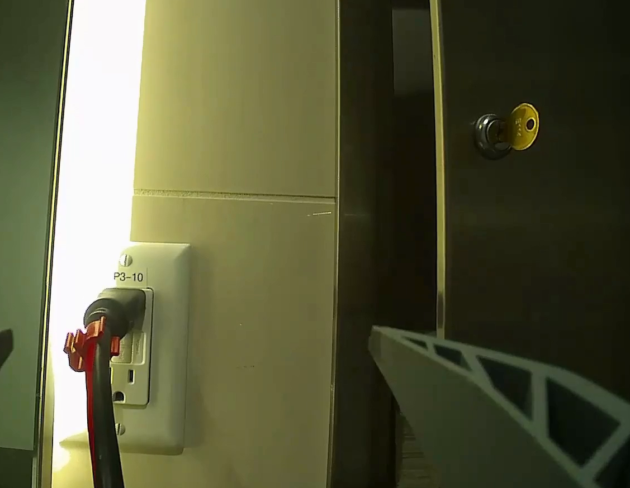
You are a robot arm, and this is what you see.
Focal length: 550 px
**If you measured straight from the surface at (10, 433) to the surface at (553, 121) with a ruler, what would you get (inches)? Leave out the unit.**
12.4

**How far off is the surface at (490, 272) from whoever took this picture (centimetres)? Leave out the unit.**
27.3

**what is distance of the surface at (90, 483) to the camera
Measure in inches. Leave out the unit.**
11.9

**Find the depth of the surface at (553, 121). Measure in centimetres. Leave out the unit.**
29.2

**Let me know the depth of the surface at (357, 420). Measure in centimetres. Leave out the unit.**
32.7

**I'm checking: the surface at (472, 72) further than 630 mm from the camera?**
nope

